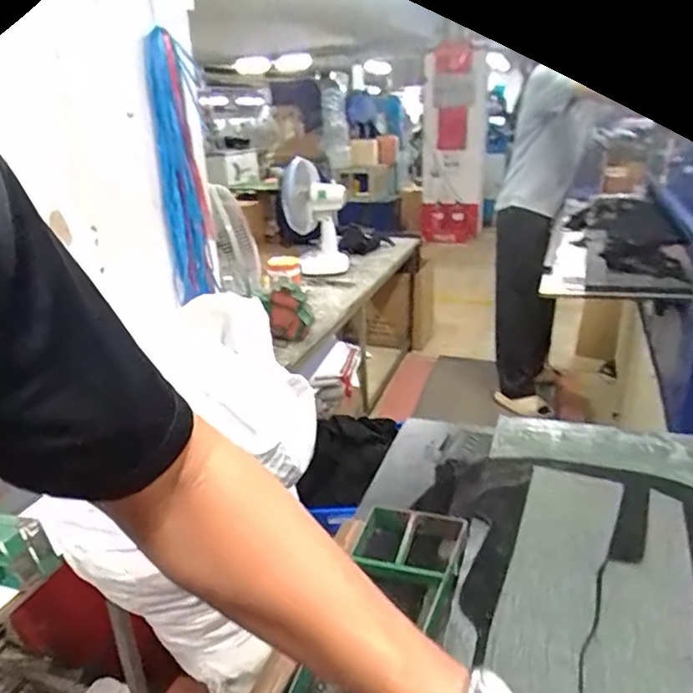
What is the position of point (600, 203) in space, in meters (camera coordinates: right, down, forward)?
(0.930, -0.524, 2.116)

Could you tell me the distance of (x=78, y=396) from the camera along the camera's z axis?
297mm

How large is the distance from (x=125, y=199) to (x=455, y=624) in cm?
105.0

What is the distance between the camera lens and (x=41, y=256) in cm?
26.6

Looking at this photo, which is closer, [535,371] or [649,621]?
[649,621]

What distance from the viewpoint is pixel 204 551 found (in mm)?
363

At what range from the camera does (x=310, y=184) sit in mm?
2720

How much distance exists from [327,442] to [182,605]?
3.400 ft

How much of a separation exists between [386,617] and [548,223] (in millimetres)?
2052

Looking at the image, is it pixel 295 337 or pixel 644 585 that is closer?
pixel 644 585

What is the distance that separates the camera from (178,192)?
4.447 feet

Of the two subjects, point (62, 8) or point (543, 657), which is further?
point (62, 8)

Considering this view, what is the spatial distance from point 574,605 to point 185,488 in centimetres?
37.2

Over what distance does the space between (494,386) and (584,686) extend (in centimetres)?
221.3

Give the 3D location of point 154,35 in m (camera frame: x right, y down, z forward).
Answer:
(-0.406, -0.655, 1.218)

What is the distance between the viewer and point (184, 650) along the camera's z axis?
1248mm

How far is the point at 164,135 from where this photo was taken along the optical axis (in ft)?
4.264

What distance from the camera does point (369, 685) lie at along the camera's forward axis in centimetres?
34.4

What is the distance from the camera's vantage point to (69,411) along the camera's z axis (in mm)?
291

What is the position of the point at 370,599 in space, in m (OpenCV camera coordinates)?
(0.015, 0.163, 0.372)

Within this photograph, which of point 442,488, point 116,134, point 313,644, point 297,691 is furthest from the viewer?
point 116,134

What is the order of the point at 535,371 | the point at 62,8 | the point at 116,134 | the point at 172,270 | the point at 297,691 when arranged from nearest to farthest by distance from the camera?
the point at 297,691 → the point at 62,8 → the point at 116,134 → the point at 172,270 → the point at 535,371

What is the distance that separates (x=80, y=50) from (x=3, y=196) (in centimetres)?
103.9
